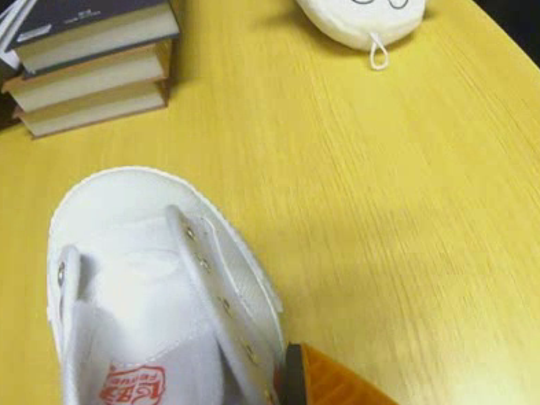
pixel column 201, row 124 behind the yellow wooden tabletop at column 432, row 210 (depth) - 10.2 centimeters
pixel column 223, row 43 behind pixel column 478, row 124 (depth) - 14.0 centimeters
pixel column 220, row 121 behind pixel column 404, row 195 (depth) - 8.7 centimeters
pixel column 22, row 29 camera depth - 36.4 centimeters
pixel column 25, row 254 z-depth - 36.1 centimeters
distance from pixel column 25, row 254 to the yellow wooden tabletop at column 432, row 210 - 34.3 centimeters
